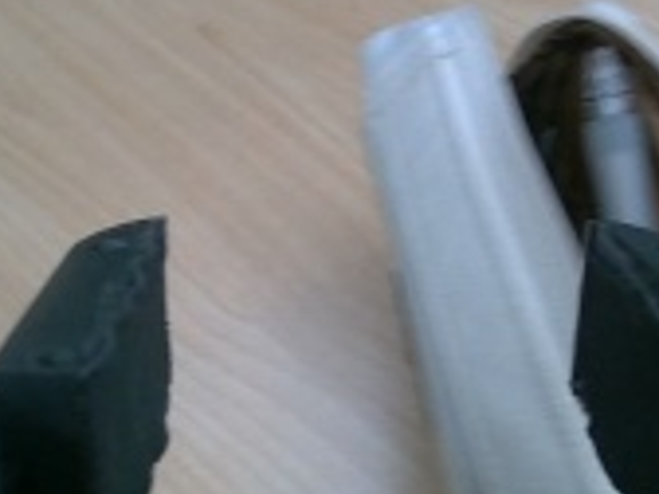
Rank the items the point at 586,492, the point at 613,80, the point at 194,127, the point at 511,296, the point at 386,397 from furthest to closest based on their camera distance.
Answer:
the point at 194,127, the point at 386,397, the point at 613,80, the point at 511,296, the point at 586,492

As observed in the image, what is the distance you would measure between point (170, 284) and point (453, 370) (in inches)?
6.52

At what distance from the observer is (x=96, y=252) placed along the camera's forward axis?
0.091m

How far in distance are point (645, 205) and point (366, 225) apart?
0.136 m

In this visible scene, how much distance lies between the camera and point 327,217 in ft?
1.035

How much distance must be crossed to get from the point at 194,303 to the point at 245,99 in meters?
0.108

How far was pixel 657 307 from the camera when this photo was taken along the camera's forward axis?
83 millimetres

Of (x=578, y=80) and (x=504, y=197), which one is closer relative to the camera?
(x=504, y=197)

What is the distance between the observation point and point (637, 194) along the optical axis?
0.187m

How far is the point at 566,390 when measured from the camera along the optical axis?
5.31 inches

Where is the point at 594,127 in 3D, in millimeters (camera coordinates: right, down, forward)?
(59, -27, 193)

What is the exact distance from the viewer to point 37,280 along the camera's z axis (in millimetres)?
309

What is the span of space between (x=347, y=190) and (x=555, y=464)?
0.199 meters

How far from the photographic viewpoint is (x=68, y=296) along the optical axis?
82 millimetres

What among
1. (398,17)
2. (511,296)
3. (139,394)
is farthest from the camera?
(398,17)

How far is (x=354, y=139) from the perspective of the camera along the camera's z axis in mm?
341

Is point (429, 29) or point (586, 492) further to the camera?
point (429, 29)

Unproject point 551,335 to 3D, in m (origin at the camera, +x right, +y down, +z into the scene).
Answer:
(0.037, 0.015, 0.143)

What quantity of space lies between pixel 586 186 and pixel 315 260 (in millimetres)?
124

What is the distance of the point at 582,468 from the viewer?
13.0cm

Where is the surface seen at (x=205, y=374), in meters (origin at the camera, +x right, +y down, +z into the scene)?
(-0.040, 0.041, 0.275)

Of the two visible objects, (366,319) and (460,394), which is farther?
(366,319)
